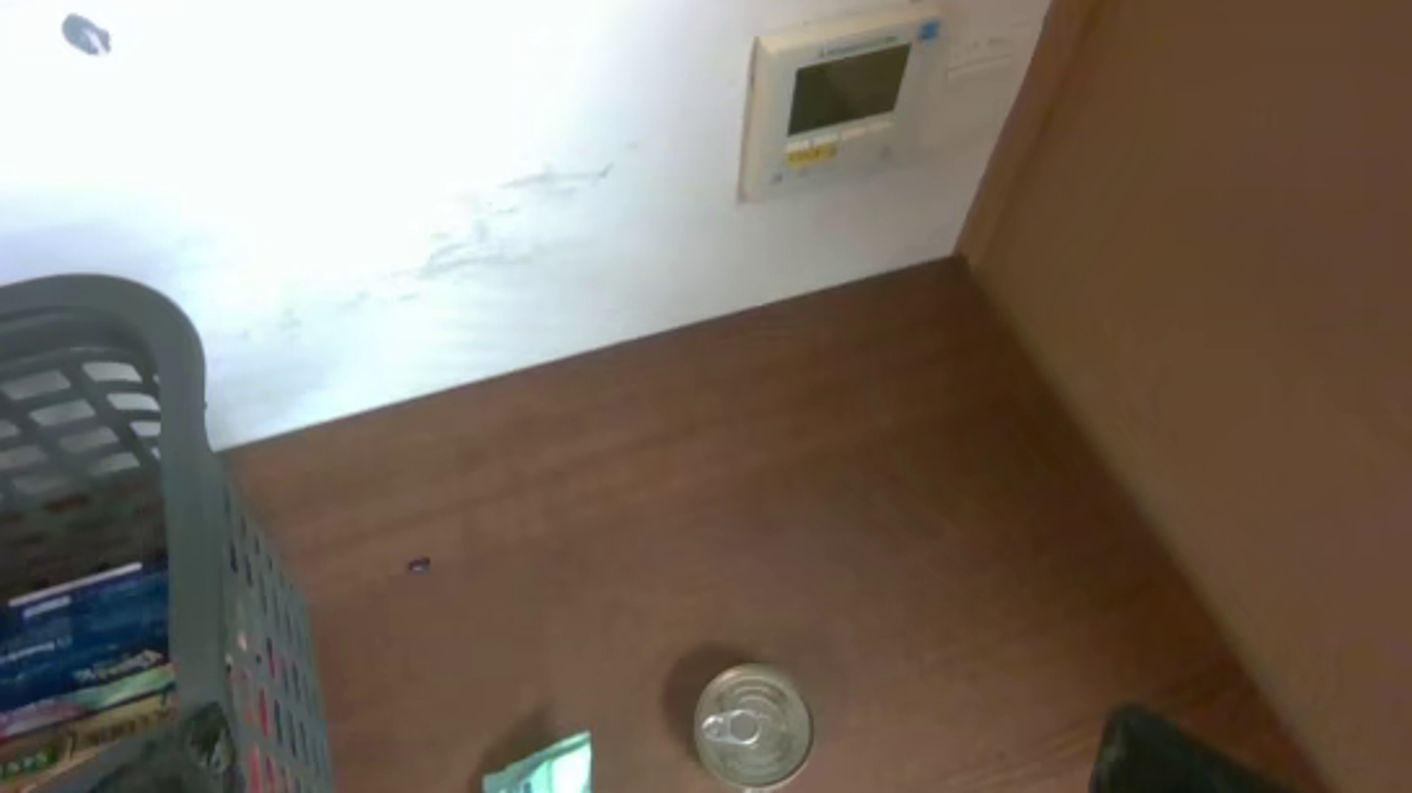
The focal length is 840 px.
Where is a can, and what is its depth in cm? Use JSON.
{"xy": [750, 708], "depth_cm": 52.8}
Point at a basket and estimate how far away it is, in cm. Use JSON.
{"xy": [37, 470], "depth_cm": 44.0}
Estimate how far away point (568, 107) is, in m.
0.500
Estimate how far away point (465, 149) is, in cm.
50.0
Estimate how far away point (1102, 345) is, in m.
0.633
